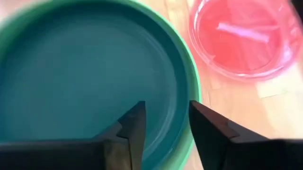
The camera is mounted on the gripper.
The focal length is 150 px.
The approach-axis offset between the TCP and the pink plate at x=241, y=38 is 138 millimeters.
In its own frame, the gripper should go toward the pink plate at x=241, y=38 by 121 millimeters to the right and 41 millimeters up.
